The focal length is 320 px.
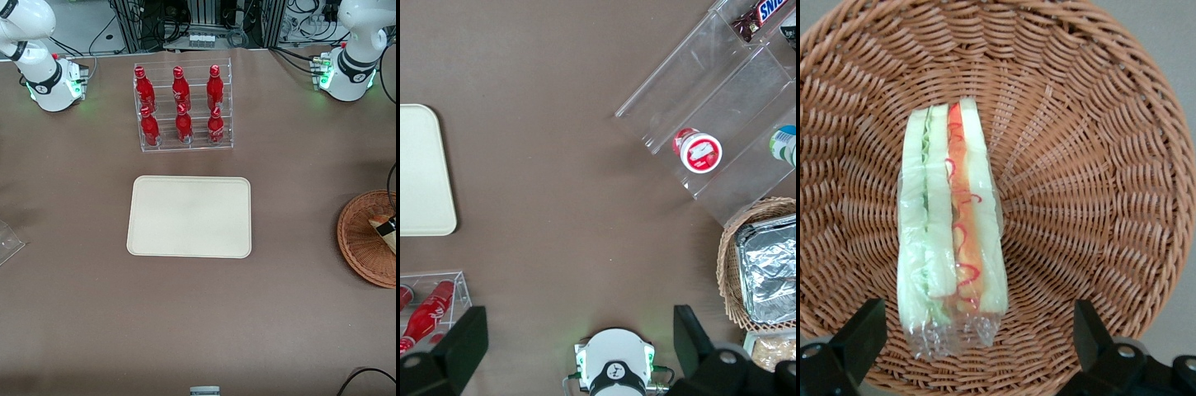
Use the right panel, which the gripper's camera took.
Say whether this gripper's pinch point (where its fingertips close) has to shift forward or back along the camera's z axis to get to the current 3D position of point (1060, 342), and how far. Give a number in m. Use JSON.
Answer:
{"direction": "forward", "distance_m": 0.085}

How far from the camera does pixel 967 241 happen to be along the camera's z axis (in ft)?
0.512

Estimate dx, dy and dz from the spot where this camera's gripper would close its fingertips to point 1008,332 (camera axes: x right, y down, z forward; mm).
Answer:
(17, 57, 102)

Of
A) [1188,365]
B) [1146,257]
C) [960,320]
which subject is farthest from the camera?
[1146,257]

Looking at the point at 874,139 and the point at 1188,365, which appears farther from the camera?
the point at 874,139

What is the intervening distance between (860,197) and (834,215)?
0.027 metres

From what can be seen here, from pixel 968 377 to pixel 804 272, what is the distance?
5.71 inches

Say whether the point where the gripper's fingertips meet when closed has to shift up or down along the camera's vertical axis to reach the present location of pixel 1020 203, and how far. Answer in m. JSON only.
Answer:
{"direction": "up", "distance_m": 0.050}

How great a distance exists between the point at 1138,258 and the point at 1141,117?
0.332 ft

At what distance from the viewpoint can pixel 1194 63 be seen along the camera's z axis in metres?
0.236

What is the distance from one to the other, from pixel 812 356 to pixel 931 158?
0.116m

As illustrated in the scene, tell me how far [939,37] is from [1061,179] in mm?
131

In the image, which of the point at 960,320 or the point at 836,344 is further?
the point at 960,320

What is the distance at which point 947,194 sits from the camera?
0.173 metres

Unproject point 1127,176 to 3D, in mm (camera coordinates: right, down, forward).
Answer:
(96, -16, 235)

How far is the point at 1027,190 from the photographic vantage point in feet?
0.813

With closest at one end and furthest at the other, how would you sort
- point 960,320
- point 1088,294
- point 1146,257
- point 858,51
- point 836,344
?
point 836,344 → point 960,320 → point 858,51 → point 1146,257 → point 1088,294

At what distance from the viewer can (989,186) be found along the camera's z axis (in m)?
0.180

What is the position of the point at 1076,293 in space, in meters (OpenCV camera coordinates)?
(0.065, 0.079, 0.263)

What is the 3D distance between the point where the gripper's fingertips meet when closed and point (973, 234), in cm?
3.7

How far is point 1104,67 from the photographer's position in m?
0.201

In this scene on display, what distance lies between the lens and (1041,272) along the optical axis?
0.260 meters

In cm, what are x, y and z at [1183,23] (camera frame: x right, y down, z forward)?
(13.5, -12.7, 23.1)

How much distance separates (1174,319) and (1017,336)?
141mm

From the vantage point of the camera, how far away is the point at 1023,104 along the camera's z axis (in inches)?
9.37

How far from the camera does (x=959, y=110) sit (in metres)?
0.217

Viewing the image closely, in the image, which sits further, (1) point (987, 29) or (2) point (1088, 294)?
(2) point (1088, 294)
